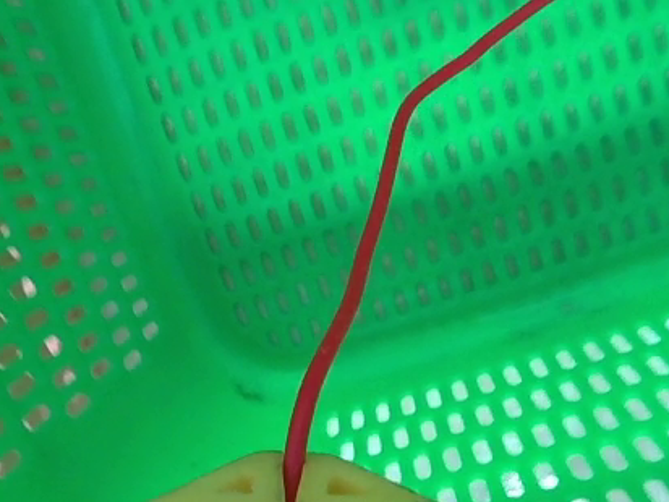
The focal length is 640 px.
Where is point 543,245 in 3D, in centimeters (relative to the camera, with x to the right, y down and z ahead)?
(5.9, -0.2, 18.5)

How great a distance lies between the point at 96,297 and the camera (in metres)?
0.158

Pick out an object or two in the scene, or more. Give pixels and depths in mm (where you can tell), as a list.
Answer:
- green basket [13, 174]: 142 mm
- red cable [363, 259]

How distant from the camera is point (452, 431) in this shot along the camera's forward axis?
161mm

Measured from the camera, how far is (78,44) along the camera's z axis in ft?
0.565

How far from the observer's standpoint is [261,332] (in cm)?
19.2

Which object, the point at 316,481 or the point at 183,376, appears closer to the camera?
the point at 316,481

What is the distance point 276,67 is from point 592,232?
100 millimetres

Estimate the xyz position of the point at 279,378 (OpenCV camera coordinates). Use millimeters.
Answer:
(-17, 38, 192)

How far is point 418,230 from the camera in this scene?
18.5cm

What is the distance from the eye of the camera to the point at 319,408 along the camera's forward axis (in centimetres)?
18.4

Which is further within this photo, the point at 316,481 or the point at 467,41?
the point at 467,41

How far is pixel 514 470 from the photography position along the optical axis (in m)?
0.145

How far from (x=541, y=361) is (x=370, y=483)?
4.16 inches

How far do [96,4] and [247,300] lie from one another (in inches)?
3.71

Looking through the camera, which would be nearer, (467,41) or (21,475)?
(21,475)

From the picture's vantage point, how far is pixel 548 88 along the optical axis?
176 millimetres

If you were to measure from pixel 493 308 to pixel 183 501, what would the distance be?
0.129 meters
